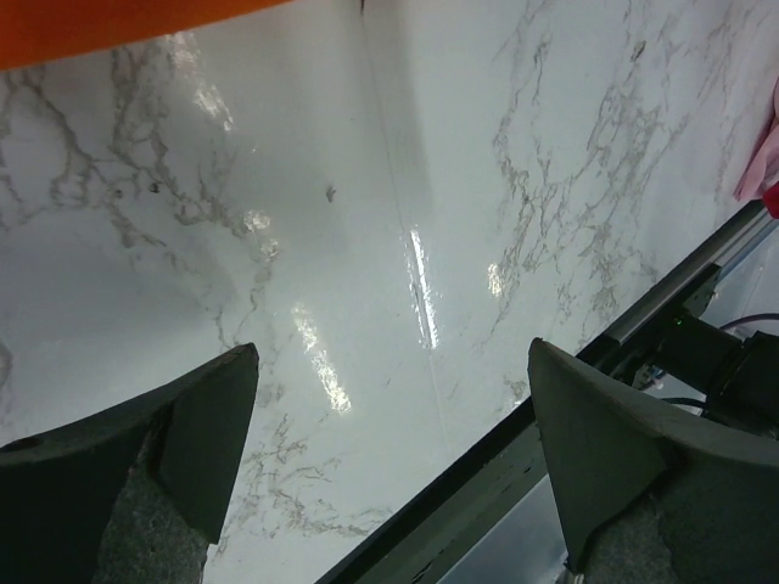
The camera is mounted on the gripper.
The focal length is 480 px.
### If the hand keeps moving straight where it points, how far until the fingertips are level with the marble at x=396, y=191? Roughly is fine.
It's 7 centimeters.

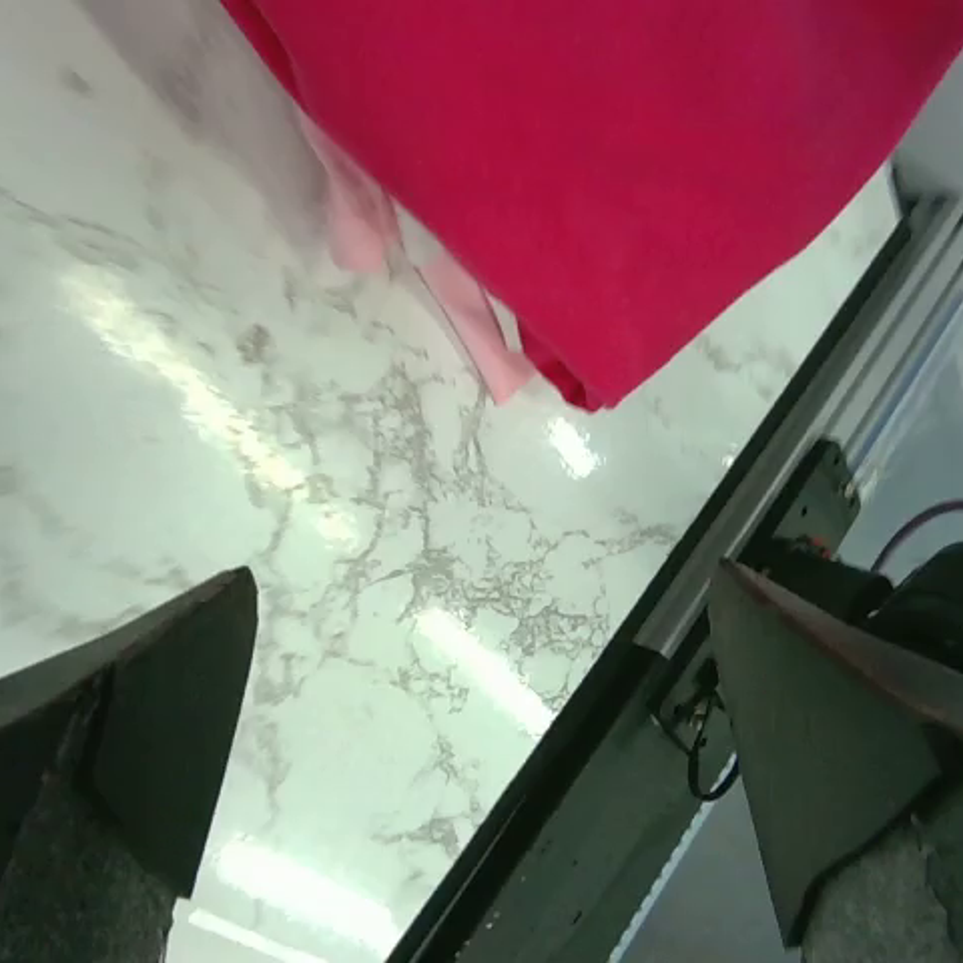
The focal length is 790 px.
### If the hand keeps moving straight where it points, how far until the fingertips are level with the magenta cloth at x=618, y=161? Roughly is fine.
It's 14 centimeters.

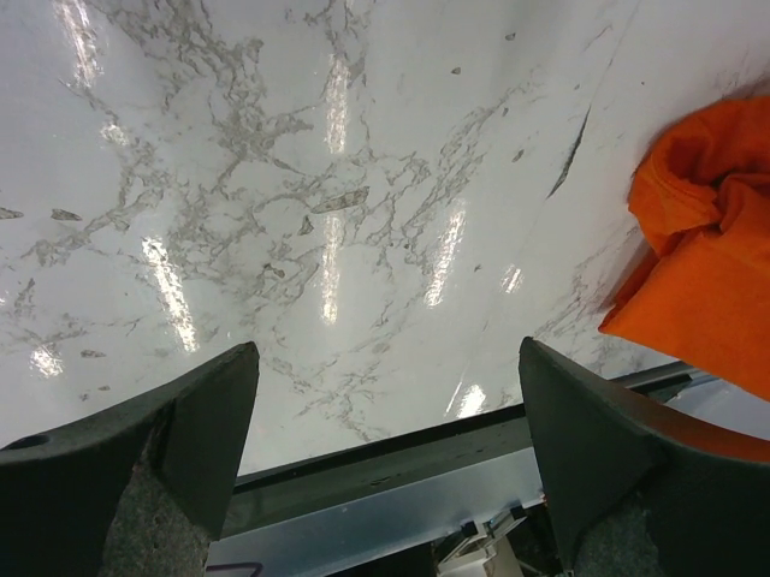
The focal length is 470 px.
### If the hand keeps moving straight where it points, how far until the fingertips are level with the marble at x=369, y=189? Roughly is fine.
It's 9 centimeters.

